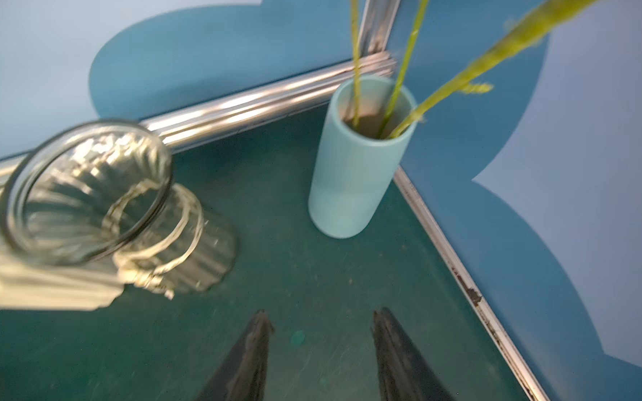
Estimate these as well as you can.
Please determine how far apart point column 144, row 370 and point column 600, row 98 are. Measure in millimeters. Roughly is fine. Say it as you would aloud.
five hundred twenty millimetres
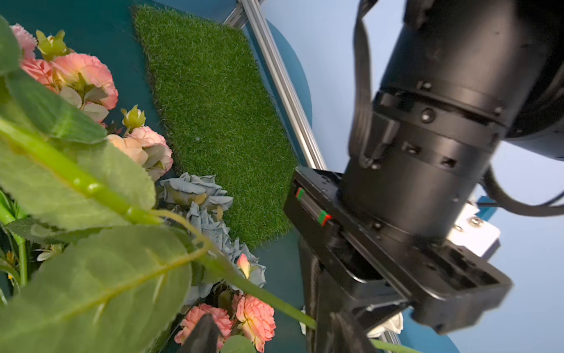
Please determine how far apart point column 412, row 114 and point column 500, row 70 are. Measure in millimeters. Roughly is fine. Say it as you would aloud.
thirty-six millimetres
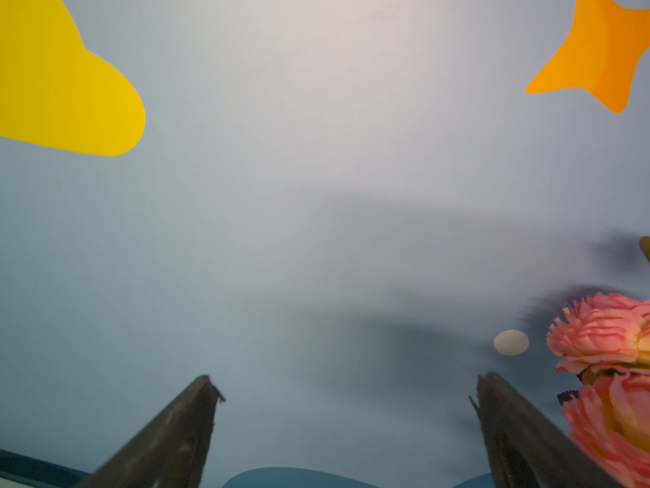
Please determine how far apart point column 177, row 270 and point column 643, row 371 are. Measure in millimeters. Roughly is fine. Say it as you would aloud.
three hundred eleven millimetres
